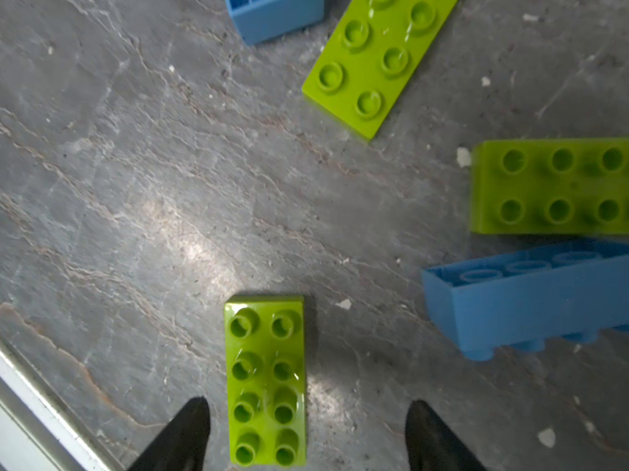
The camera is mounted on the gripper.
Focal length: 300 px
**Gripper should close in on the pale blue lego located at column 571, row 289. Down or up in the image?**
up

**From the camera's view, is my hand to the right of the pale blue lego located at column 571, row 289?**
nope

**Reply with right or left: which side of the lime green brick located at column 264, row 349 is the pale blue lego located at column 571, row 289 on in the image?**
right

